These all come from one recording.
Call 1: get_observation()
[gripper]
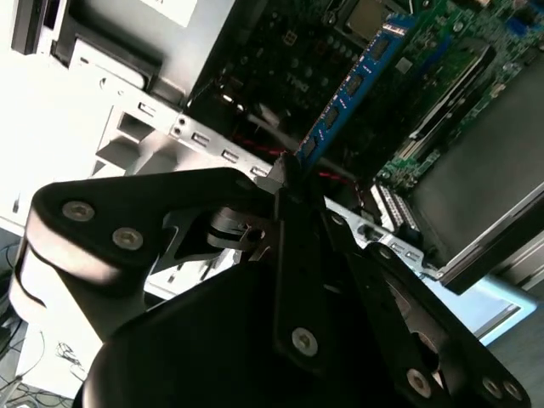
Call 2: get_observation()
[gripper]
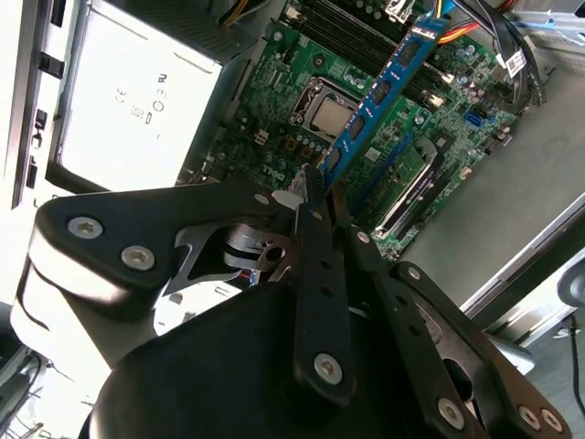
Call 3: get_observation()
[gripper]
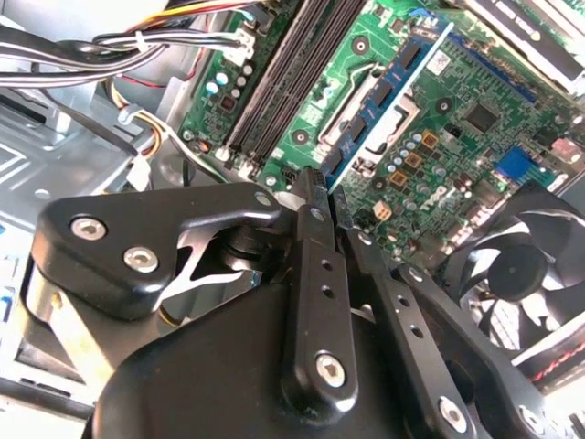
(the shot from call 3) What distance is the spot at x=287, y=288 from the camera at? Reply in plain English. Looking through the camera, the spot at x=287, y=288 is about 9.2 cm away.
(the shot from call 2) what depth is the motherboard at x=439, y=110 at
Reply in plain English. Measured from the camera, the motherboard at x=439, y=110 is 34.9 cm away.
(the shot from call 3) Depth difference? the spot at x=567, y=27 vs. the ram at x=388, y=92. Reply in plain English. The front-to-back separation from the ram at x=388, y=92 back to the spot at x=567, y=27 is 7.6 cm.
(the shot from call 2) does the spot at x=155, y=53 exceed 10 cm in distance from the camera yes
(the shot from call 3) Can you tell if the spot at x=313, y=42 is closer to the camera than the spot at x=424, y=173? yes
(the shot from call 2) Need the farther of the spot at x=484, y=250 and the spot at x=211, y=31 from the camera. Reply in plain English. When the spot at x=484, y=250 and the spot at x=211, y=31 are compared by camera distance, the farther is the spot at x=484, y=250.
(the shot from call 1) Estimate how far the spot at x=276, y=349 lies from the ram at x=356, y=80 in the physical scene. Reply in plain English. The distance of the ram at x=356, y=80 from the spot at x=276, y=349 is about 12.3 cm.
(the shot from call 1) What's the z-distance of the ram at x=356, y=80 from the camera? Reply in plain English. The ram at x=356, y=80 lies at roughly 14.8 cm from the camera.
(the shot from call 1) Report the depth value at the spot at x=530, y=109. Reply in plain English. The spot at x=530, y=109 lies at roughly 29.9 cm from the camera.
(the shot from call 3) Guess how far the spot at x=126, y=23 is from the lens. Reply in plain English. Relative to the camera, the spot at x=126, y=23 sits at a depth of 24.8 cm.
